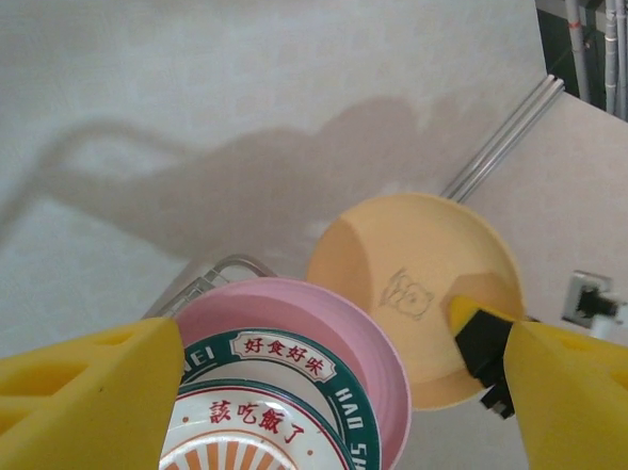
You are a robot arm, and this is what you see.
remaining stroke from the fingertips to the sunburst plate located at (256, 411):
9.4 cm.
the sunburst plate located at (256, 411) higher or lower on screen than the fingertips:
Lower.
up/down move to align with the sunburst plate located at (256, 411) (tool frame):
Down 16.3 cm.
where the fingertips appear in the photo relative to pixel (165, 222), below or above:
Below.
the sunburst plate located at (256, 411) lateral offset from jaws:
Left 5.5 cm.
